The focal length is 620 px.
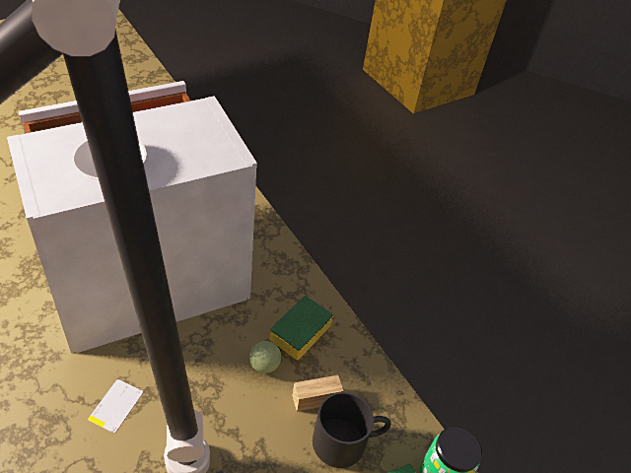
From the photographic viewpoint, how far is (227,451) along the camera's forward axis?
1.008 meters

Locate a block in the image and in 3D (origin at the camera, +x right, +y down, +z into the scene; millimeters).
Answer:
[315, 391], at (-1, 263, 1054)

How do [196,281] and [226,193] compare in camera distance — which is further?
[196,281]

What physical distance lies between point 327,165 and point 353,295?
70.6cm

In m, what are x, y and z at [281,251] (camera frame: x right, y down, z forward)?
(-0.073, 0.033, 1.323)

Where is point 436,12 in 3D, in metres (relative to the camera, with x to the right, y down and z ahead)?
(0.506, -0.944, 2.649)

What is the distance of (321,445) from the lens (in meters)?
0.988

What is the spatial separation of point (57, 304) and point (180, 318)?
0.245 m

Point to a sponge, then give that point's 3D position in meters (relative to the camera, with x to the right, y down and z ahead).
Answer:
[301,327], at (-0.027, 0.169, 1.148)

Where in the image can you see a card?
[115,406]

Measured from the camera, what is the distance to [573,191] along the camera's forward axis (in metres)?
2.720

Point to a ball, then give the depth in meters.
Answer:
[265,357], 1.079 meters

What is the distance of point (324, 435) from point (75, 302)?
0.459 m

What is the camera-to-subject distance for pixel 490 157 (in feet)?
9.282

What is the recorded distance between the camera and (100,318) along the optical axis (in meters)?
1.064

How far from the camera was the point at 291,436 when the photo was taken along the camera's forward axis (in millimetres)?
1040

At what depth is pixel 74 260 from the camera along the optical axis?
94.1cm

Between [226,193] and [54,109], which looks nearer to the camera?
[226,193]

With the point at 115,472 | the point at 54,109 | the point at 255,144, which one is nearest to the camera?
the point at 115,472

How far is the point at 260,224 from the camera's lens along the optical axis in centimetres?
137.3

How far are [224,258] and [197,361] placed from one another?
194 millimetres
